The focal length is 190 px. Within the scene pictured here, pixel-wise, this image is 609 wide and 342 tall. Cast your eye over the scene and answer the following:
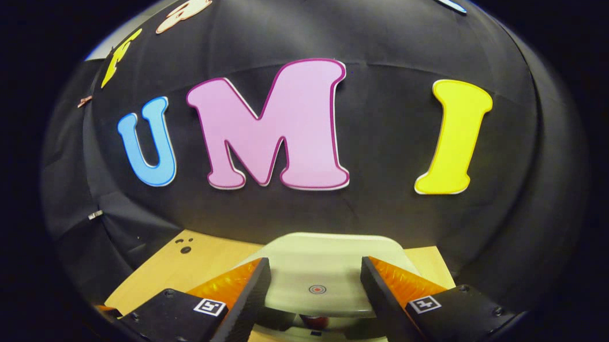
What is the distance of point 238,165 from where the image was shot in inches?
15.80

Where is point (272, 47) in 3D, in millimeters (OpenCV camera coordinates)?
(-63, -265, 271)

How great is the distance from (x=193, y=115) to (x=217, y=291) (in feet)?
1.36

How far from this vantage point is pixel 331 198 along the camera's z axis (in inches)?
15.94

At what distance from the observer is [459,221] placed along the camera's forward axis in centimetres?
37.0

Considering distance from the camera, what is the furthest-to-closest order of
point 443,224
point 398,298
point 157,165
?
point 157,165 → point 443,224 → point 398,298

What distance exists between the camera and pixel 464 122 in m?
0.25

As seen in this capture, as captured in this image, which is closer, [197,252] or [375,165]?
[375,165]

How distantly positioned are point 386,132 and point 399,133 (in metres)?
0.03

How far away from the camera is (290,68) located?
285 millimetres

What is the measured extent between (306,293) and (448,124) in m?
0.38

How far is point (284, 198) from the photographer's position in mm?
429

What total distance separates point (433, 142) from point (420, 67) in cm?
16.9

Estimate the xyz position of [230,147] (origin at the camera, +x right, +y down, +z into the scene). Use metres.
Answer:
(-0.161, -0.059, 0.381)

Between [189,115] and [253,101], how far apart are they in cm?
17.5

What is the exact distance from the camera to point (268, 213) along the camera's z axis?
0.47 metres

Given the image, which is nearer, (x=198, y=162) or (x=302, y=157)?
(x=302, y=157)

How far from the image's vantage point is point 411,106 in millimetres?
276

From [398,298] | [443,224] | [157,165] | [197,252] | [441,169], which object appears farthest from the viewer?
[197,252]

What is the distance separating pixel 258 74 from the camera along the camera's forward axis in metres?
0.30

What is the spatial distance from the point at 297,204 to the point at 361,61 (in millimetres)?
370

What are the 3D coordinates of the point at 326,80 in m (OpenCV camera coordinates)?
(0.036, -0.179, 0.285)

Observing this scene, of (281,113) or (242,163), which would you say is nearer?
(281,113)
